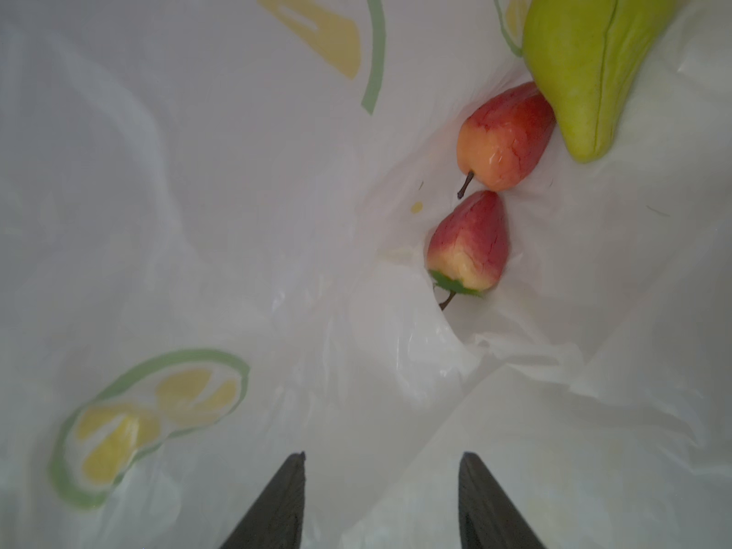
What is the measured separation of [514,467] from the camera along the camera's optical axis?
18.4 cm

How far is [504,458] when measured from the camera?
0.190 meters

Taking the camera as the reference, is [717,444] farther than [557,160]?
No

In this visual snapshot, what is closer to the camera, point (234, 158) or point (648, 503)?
point (648, 503)

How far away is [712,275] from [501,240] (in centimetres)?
9.4

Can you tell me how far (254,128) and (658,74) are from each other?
11.30 inches

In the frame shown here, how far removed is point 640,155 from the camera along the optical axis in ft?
0.526

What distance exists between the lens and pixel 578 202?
18.1cm

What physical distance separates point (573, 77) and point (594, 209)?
0.069m

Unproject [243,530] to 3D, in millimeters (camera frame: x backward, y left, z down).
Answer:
(-62, 25, 49)

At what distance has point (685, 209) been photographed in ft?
0.474

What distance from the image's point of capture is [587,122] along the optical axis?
0.175 meters

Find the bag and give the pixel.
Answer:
[238,238]

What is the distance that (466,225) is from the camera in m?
0.208

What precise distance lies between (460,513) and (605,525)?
0.128 m

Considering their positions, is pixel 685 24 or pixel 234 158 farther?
pixel 234 158

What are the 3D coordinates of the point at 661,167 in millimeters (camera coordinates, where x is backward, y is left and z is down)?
(-153, -140, -48)

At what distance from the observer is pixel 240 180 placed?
0.308m
